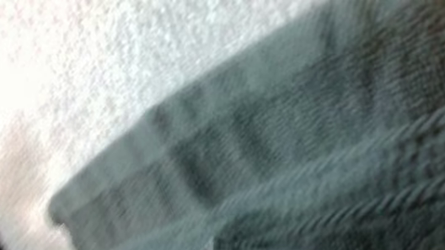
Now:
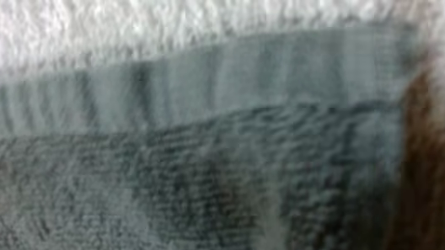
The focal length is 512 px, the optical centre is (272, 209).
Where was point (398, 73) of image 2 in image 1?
out of view
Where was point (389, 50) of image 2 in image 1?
out of view
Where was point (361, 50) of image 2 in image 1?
out of view
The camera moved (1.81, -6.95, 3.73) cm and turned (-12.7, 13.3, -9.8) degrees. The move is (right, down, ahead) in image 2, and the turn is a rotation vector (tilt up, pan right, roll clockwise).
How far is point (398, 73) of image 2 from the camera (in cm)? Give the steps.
Same point in image 1: out of view, so can't triangulate
Depth by eye ≈ 8.9 cm
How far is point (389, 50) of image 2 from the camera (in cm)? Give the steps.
Same point in image 1: out of view, so can't triangulate
Depth by eye ≈ 8.8 cm
